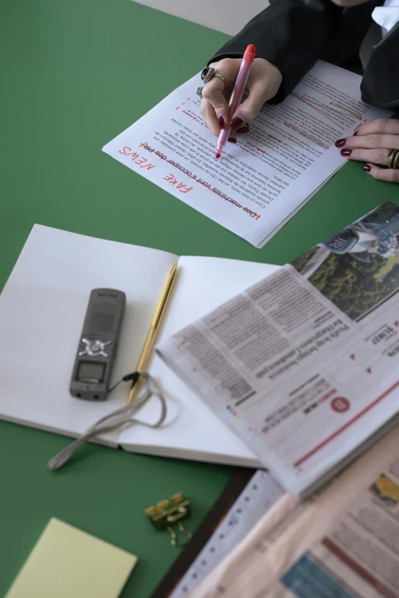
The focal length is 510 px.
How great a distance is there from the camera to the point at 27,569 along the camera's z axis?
517mm

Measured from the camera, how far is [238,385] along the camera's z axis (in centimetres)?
58

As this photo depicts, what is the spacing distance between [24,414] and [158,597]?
9.8 inches

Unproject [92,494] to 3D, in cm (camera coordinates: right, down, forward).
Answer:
(-12, 22, 57)

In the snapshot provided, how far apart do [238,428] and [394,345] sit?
229 millimetres

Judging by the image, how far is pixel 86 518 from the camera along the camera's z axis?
0.56 meters

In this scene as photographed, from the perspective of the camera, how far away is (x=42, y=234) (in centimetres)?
75

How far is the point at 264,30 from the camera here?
100 cm

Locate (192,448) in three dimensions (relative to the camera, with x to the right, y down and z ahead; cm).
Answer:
(-1, 17, 58)

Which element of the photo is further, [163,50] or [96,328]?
[163,50]

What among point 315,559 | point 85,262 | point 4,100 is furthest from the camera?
point 4,100

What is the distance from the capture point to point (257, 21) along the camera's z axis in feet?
3.34

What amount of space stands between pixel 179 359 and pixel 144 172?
0.40 metres

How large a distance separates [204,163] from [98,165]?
7.1 inches

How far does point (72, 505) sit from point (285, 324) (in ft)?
1.06

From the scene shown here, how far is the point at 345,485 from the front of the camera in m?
0.55

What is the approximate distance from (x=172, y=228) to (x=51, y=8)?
0.64 m

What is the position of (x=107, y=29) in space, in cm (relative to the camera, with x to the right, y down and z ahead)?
(-19, -57, 107)

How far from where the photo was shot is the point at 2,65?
97cm

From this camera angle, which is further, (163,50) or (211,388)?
(163,50)

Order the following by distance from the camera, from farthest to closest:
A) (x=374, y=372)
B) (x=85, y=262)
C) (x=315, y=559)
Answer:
(x=85, y=262)
(x=374, y=372)
(x=315, y=559)

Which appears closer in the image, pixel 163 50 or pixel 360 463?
pixel 360 463

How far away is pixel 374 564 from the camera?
19.6 inches
